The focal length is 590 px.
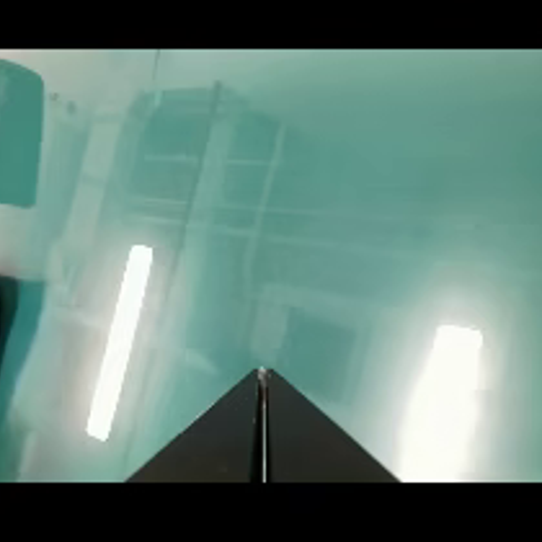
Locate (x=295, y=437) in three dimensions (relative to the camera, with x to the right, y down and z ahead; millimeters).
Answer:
(5, 35, 122)

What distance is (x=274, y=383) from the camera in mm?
156

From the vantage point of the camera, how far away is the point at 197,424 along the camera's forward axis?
0.418ft

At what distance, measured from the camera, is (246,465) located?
126 millimetres

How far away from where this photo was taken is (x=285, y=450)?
12.1 centimetres

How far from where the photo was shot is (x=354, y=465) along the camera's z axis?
0.11 meters

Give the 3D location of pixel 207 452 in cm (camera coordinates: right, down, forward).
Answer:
(-1.2, 3.6, 11.4)

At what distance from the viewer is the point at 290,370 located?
42.4cm

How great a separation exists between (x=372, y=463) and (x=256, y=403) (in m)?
0.04

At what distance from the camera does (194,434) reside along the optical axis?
12.2 cm

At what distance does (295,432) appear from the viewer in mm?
124

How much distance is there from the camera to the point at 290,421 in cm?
12.9

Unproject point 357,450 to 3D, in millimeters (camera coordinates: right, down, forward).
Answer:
(17, 35, 117)
